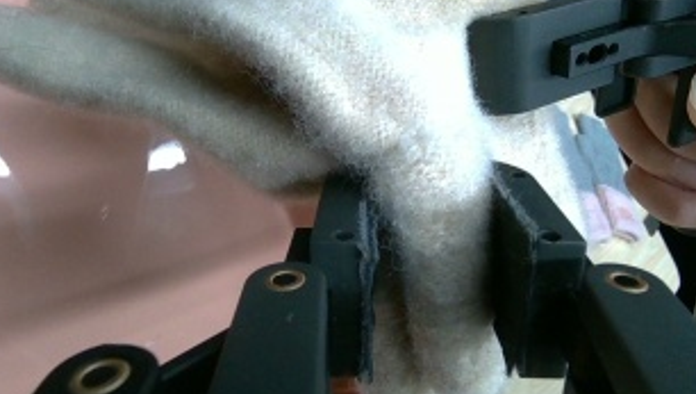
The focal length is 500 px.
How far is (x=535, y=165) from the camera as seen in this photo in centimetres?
12.5

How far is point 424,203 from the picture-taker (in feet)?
0.273

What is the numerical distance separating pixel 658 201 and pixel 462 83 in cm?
11.2

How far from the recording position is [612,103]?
0.161m

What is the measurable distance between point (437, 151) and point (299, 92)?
0.083ft

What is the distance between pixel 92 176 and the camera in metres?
0.215

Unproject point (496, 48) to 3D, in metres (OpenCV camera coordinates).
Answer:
(0.035, -0.034, 0.111)

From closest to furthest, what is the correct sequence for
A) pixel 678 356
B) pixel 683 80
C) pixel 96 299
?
1. pixel 678 356
2. pixel 683 80
3. pixel 96 299

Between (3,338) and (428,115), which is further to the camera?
(3,338)

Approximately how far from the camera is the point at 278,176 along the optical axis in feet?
0.314

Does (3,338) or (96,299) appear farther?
(96,299)

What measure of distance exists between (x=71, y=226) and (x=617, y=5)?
0.207 meters

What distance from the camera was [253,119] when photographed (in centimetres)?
9.1

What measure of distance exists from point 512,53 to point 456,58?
0.043 ft

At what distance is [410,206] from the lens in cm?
8.4

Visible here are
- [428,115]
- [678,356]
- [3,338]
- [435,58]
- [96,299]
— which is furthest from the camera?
[96,299]

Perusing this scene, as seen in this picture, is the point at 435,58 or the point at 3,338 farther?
the point at 3,338

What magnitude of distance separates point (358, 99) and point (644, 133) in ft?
0.452

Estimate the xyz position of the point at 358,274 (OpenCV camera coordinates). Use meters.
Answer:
(0.002, 0.011, 0.075)

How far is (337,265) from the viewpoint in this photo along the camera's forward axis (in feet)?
0.244

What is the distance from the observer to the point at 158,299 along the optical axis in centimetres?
21.7

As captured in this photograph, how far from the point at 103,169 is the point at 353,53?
0.175 m

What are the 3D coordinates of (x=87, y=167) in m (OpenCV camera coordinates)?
(-0.109, -0.013, 0.215)
